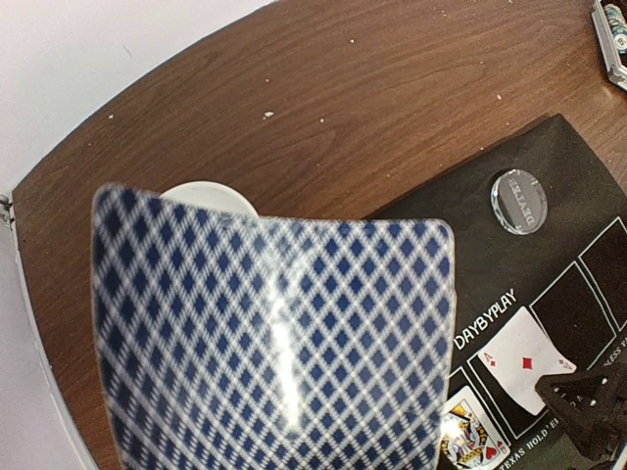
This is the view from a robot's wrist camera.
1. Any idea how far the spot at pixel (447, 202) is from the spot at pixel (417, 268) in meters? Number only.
0.244
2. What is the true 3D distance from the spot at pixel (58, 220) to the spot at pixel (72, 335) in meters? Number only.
0.138
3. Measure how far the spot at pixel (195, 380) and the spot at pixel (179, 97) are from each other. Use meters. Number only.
0.367
